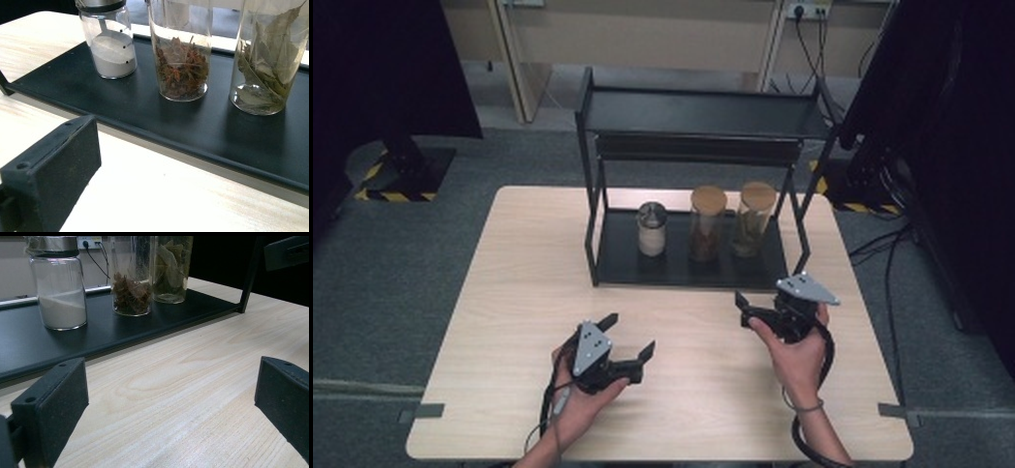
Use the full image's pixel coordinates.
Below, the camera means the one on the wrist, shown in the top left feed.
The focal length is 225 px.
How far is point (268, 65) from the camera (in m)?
0.21
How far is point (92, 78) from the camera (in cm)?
30.7
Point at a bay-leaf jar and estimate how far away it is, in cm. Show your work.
Pixel: (269, 50)
Edges: (237, 40), (304, 51)
Apparent span = sqrt((304 - 237)^2 + (51 - 40)^2) = 68 px
True span ≈ 6.1 cm
Depth = focal length * true span / apparent span = 225 * 6.1 / 68 = 20.2 cm
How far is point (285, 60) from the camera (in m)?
0.20
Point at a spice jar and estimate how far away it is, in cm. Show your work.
Pixel: (182, 46)
Edges: (152, 42), (210, 42)
Apparent span = 210 - 152 = 58 px
True span ≈ 6.0 cm
Depth = focal length * true span / apparent span = 225 * 6.0 / 58 = 23.3 cm
